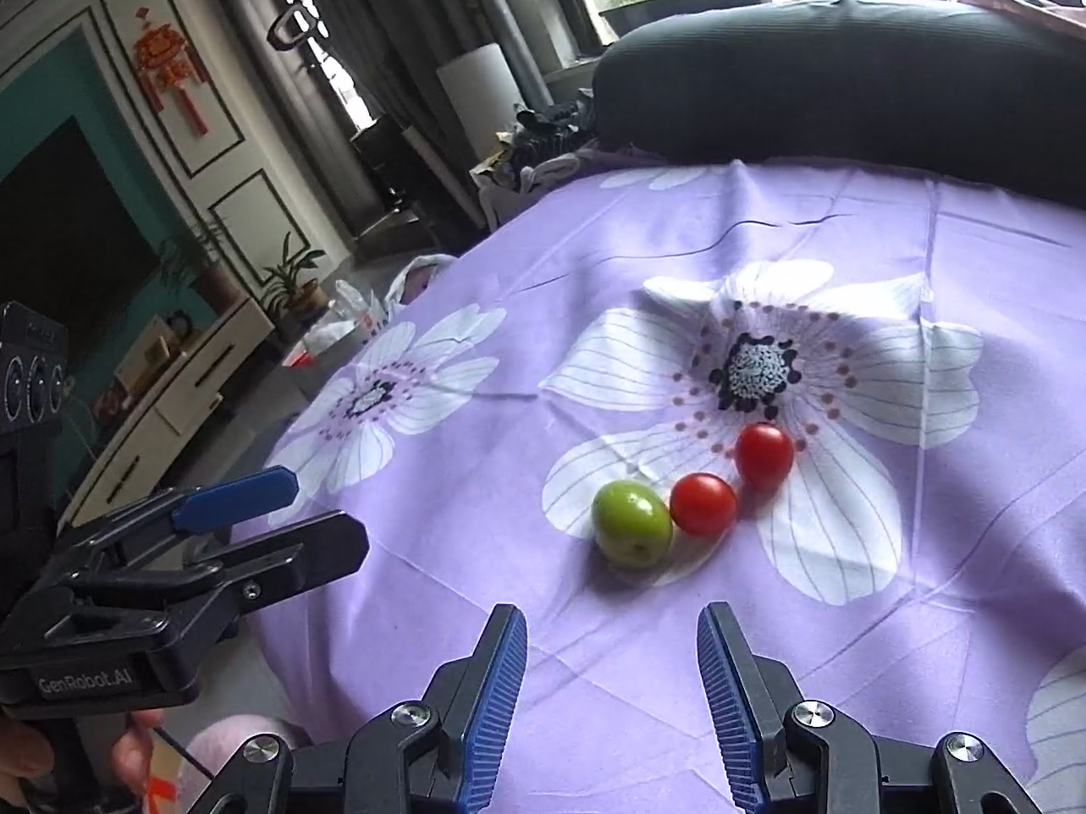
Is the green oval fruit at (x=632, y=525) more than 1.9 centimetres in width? yes
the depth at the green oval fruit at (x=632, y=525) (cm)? 20.9 centimetres
